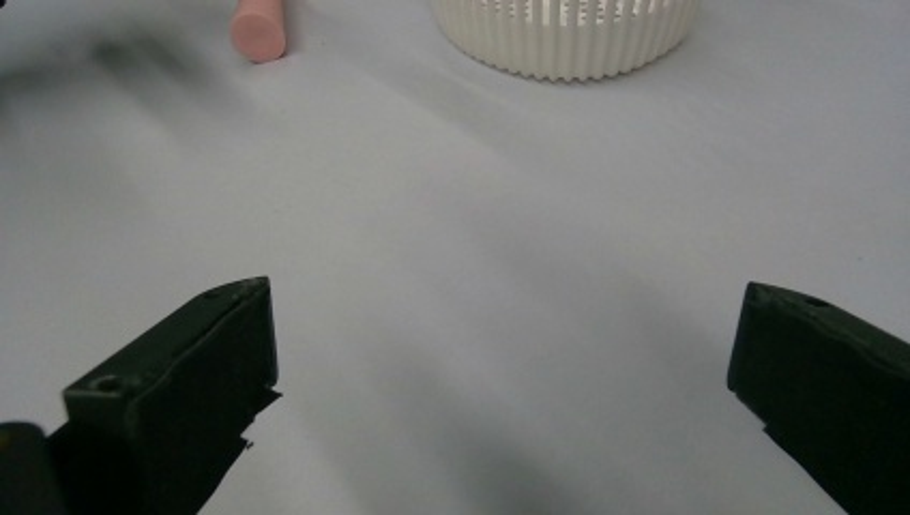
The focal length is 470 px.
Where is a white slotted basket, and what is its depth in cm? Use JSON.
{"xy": [567, 39], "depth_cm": 21.1}
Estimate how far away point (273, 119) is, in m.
0.248
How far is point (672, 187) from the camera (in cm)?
18.6
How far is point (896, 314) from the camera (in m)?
0.145
